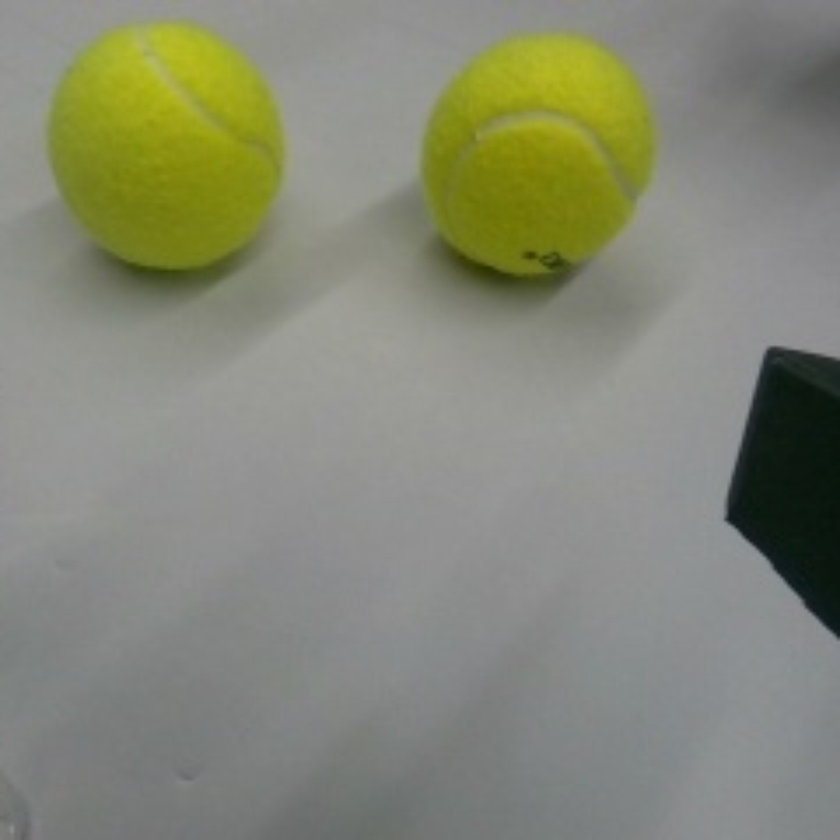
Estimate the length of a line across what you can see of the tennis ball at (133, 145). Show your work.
Real size ≈ 6.2 cm
Endpoints: (50, 145), (281, 145)
Size in the image = 281 − 50 = 231 px
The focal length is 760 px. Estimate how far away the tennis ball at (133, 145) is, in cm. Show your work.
Depth = focal length × real size / size in the image = 760 × 6.2 / 231 = 20.4 cm
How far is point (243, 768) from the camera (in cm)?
14.5
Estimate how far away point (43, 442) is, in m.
0.192
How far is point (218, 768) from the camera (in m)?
0.145
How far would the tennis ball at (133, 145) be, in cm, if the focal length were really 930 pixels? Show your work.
Depth = focal length × real size / size in the image = 930 × 6.2 / 231 = 25.0 cm
